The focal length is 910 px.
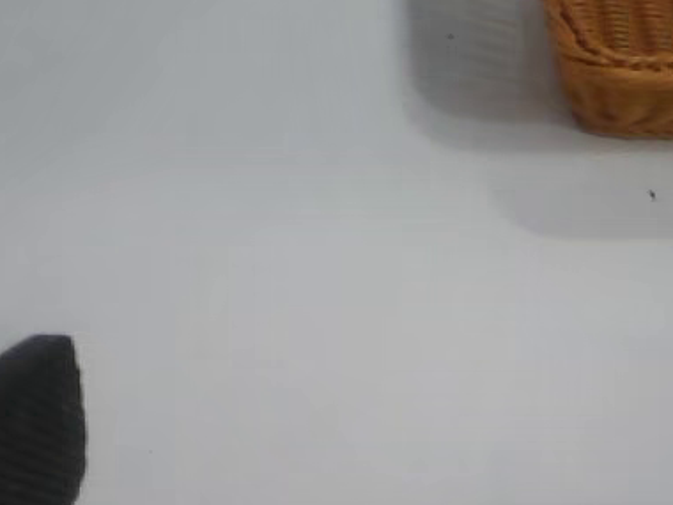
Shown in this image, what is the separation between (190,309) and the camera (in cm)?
38.7

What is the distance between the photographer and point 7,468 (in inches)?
4.25

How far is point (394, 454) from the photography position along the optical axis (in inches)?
13.78

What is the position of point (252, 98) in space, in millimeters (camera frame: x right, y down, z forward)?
(-41, -76, 451)

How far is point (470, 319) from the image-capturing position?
37.9 centimetres

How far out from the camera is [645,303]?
0.381 metres

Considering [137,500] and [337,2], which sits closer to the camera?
[137,500]

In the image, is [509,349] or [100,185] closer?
[509,349]

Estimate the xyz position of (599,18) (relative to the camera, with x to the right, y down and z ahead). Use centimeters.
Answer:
(13.8, -12.3, 46.8)

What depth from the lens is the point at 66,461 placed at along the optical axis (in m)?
0.123

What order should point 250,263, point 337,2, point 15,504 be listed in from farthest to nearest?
point 337,2 > point 250,263 > point 15,504

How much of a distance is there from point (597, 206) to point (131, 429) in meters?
0.219

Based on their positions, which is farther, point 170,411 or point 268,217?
point 268,217

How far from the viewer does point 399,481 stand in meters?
0.345

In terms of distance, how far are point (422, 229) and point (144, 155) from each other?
0.135 m

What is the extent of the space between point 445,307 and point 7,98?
9.30 inches

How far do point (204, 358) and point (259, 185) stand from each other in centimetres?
8.8

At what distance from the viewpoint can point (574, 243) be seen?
15.66 inches

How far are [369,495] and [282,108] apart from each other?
19.3cm

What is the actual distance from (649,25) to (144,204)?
272 mm

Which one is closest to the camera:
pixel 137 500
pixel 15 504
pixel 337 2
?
pixel 15 504

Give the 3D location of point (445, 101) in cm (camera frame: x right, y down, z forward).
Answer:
(5.4, -7.5, 44.7)

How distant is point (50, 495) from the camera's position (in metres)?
0.119
